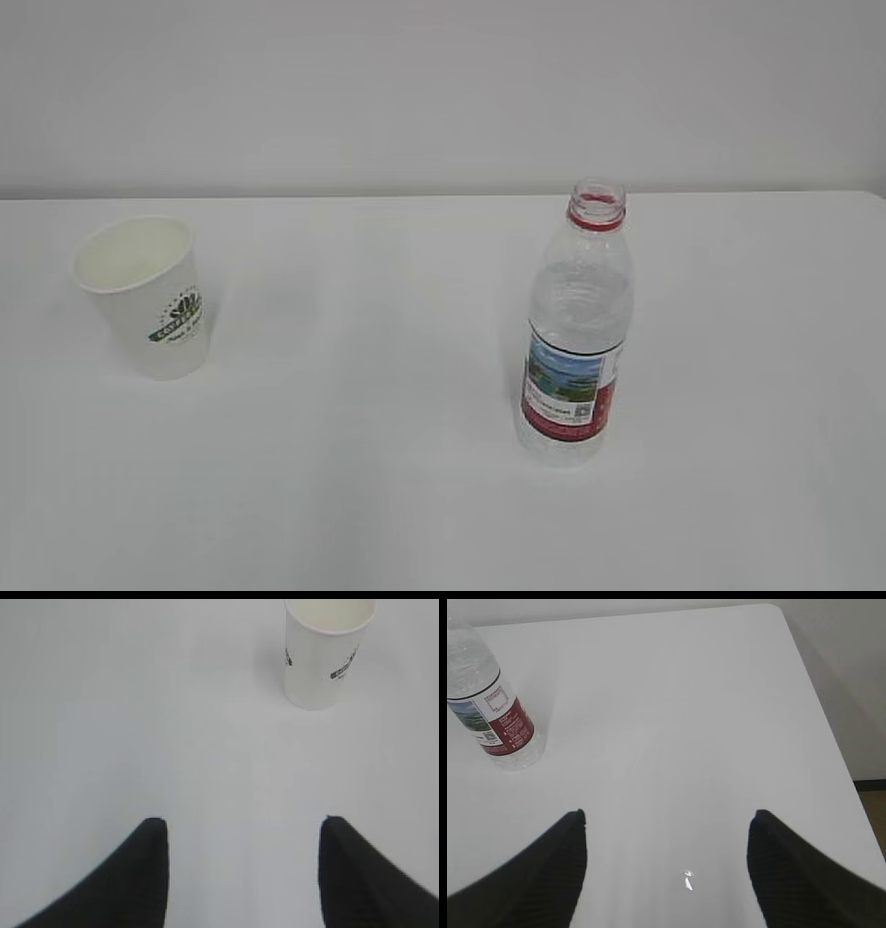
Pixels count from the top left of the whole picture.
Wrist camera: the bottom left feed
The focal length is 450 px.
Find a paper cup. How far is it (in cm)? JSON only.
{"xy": [326, 643], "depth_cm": 39.7}
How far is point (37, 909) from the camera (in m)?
0.346
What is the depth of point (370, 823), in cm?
39.9
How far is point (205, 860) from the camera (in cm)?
37.2
